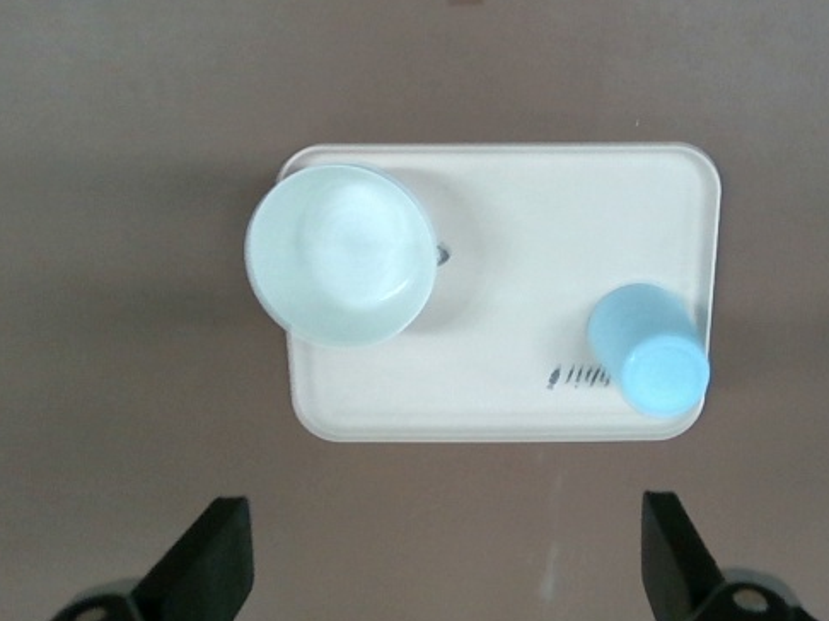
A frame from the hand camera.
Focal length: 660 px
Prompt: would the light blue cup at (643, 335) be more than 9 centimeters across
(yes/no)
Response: no

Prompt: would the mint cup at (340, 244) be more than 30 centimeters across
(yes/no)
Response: no

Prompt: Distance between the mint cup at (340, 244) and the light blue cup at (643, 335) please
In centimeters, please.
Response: approximately 21.0 centimeters

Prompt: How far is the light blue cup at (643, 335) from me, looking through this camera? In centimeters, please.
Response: approximately 41.2 centimeters

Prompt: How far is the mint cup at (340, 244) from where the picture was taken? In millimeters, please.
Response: approximately 451 millimeters

